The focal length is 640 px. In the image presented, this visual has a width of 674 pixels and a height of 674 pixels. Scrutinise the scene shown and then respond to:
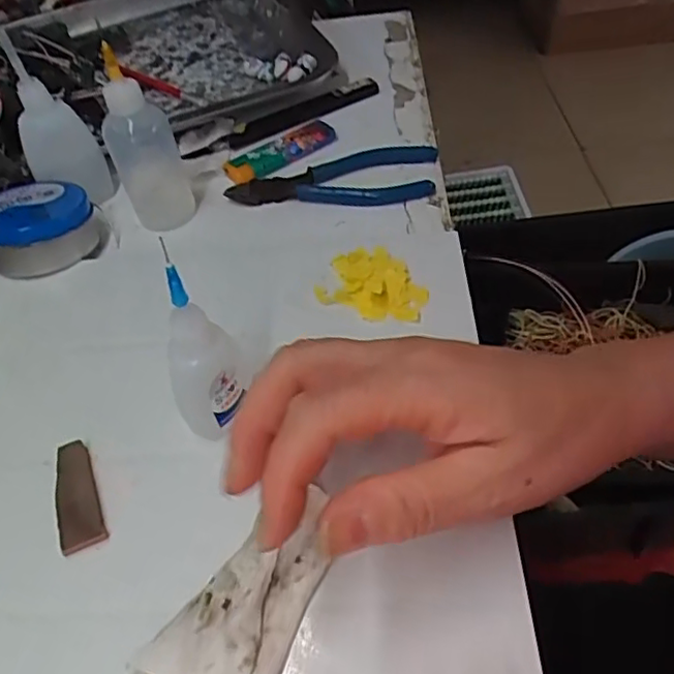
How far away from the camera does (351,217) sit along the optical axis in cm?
38.4

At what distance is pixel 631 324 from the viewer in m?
0.632

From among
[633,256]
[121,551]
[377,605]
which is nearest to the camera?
[377,605]

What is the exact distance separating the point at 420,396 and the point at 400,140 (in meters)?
0.280

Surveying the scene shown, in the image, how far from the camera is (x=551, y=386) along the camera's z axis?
0.697ft

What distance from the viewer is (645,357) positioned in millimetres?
247

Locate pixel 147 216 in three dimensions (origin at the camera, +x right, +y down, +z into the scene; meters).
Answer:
(-0.117, -0.074, 0.397)

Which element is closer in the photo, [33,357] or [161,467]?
[161,467]

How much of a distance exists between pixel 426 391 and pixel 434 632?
0.295 ft

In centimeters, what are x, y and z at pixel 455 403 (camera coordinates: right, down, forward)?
(3.7, 2.1, 20.2)

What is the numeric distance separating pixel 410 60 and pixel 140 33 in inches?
9.76

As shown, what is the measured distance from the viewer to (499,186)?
1034mm

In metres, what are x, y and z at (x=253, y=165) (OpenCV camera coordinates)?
(-0.054, -0.110, 0.415)

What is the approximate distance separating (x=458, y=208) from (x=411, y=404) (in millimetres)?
872

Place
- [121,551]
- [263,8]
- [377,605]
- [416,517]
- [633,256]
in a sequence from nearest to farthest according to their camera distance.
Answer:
[416,517], [377,605], [121,551], [263,8], [633,256]

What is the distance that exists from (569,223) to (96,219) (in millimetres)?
477

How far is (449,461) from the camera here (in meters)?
0.205

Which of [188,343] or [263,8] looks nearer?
[188,343]

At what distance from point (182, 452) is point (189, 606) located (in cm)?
6.9

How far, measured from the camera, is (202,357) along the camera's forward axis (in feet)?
0.850

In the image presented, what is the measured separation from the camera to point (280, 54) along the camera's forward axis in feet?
1.593

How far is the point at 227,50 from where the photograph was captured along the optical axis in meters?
0.523
